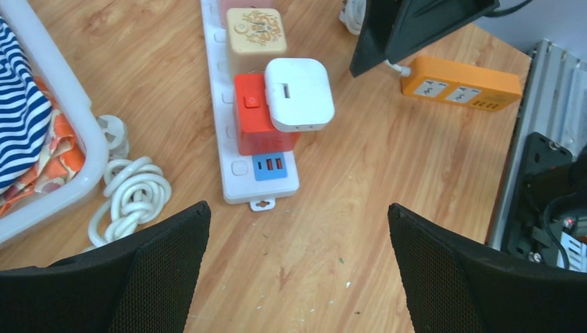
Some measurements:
To grab the white power strip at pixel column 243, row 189, should the gripper head left or right in the camera's view?
left

If the gripper moved a little to the left in this view, would it get closer to the white power strip?
yes

